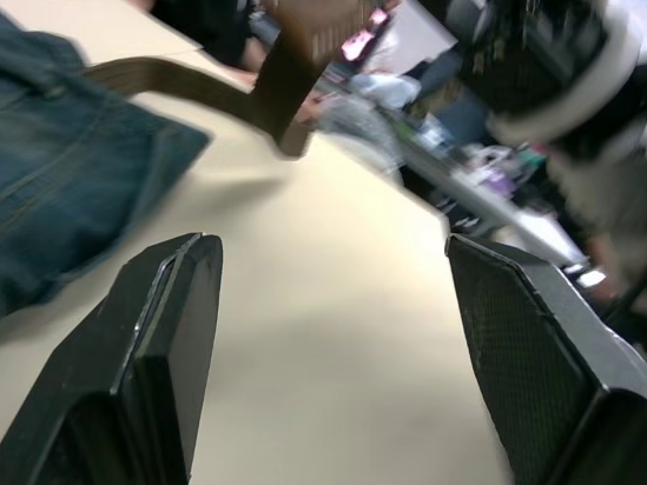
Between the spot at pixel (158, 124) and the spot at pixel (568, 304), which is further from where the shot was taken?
The spot at pixel (158, 124)
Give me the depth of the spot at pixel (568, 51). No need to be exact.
177 mm
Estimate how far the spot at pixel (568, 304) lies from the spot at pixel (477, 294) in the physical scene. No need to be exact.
21 mm
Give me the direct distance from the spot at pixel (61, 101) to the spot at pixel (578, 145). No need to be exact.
263 mm
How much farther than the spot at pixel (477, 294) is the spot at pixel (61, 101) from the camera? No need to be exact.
161 mm
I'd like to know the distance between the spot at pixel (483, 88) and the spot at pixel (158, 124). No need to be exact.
191 mm
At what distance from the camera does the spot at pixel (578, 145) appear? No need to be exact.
211 mm
